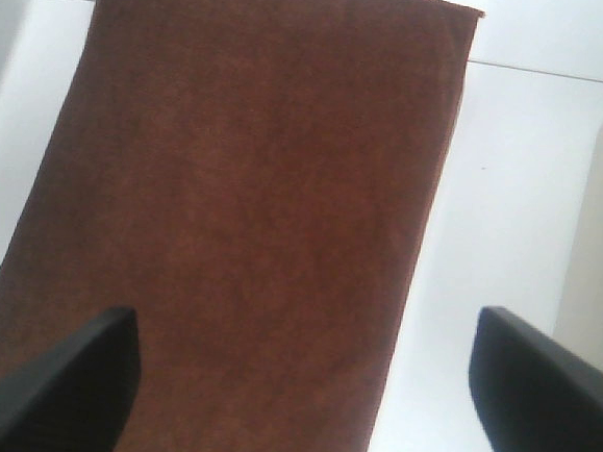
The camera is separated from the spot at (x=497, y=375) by 0.108 m.
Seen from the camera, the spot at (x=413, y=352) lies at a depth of 0.398 m.
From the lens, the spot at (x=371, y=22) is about 0.437 m away.
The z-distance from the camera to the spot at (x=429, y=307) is 0.400 m.
